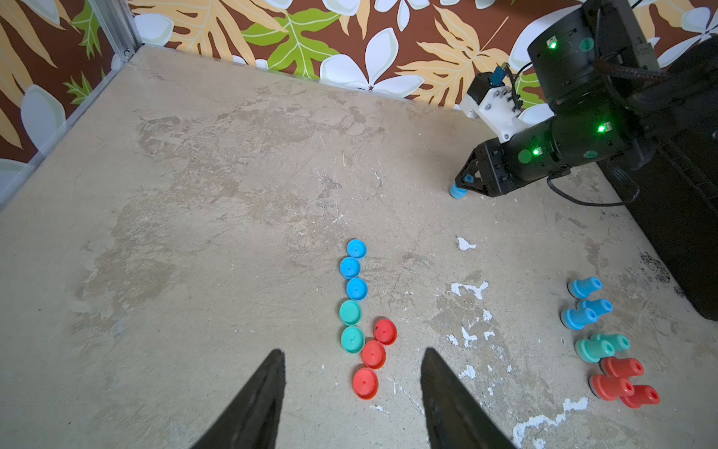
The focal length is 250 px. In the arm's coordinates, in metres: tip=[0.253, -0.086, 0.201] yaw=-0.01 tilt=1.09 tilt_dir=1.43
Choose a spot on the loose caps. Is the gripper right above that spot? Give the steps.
Loose caps: pixel (350, 312)
Where the gripper would land: (311, 390)
Error right in the picture ≈ 0.038 m
Error up in the picture ≈ 0.071 m
Picture right, in the arm's axes = (cos(yaw), sin(yaw)) = (cos(-0.01), sin(-0.01)) = (1.000, -0.010)
Picture up, in the arm's axes = (-sin(yaw), cos(yaw)) = (0.010, 1.000)
Move = error right · picture right + error up · picture up = 0.038 · (1.000, -0.010) + 0.071 · (0.010, 1.000) = (0.039, 0.071) m
Target = tip + move = (0.253, -0.086) + (0.039, 0.071) = (0.292, -0.015) m
Distance to move = √(0.039² + 0.071²) = 0.081 m
Lined up (within 0.02 m)? 0.081 ≥ 0.02, so no
